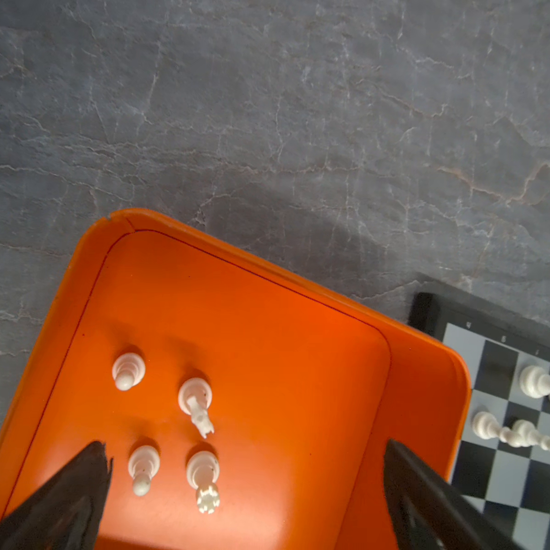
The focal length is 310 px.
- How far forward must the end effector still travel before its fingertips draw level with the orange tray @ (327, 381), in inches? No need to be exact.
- 3 inches
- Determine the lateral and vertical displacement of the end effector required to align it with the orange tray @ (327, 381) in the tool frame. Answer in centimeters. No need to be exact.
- 5 centimeters right, 5 centimeters down
